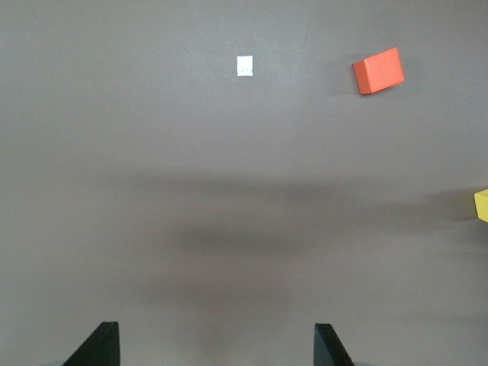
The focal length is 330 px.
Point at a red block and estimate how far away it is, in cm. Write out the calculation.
Location: (379, 71)
Endpoints: (373, 55), (384, 88)
Size in pixels = sqrt((384 - 373)^2 + (88 - 55)^2) = 35 px
Real size: about 4.9 cm
Depth = focal length * real size / size in pixels = 330 * 4.9 / 35 = 46.2 cm
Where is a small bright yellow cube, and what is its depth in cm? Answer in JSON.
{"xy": [485, 197], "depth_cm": 54.4}
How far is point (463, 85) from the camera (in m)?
0.523
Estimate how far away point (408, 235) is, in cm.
59.4
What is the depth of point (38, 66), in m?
0.523
